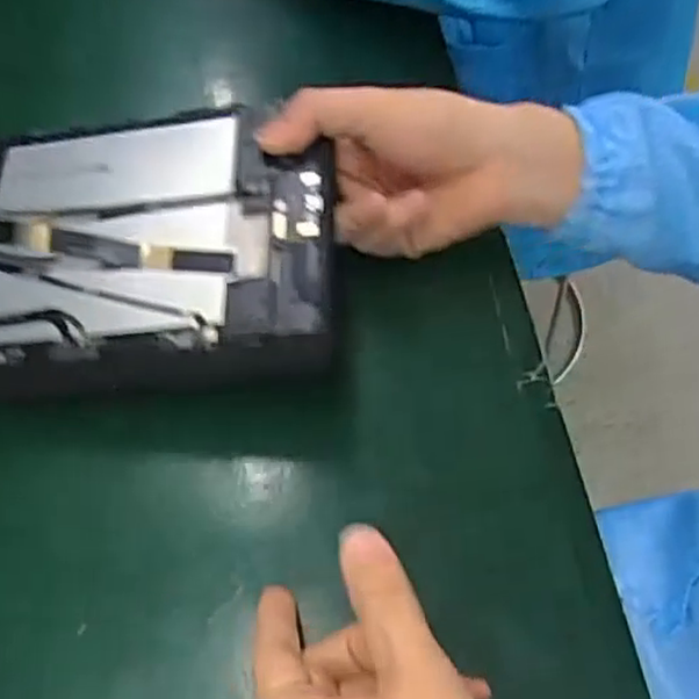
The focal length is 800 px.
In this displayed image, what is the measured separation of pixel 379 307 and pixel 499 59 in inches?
15.41

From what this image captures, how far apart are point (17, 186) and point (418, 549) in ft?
0.94

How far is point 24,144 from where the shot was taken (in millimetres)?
471

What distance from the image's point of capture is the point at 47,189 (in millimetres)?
441

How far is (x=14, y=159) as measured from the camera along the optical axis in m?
0.46

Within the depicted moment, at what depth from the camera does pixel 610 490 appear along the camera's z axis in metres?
1.27

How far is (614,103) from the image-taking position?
0.44 metres

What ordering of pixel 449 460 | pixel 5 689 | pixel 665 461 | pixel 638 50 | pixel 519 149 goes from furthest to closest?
pixel 665 461 > pixel 638 50 > pixel 519 149 > pixel 449 460 > pixel 5 689

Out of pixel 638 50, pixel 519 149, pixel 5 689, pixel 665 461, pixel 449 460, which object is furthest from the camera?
pixel 665 461

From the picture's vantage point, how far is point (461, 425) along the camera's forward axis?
0.40m

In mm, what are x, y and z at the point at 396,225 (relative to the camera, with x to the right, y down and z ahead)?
(24, -61, 417)

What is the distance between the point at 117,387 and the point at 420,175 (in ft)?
0.61

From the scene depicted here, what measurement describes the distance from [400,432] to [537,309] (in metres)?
0.86

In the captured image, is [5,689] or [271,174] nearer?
[5,689]

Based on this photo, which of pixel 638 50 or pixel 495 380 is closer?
pixel 495 380

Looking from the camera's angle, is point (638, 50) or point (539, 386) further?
point (638, 50)

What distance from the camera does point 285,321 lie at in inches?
14.40

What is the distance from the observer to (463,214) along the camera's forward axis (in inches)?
16.92

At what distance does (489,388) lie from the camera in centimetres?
41.3

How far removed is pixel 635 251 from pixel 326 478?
0.22 meters

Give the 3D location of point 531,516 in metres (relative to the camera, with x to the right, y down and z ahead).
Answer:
(0.085, 0.079, 0.367)

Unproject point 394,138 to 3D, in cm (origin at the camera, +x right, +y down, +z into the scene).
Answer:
(2.2, -10.1, 41.0)

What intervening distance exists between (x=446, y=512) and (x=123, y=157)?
0.25 meters
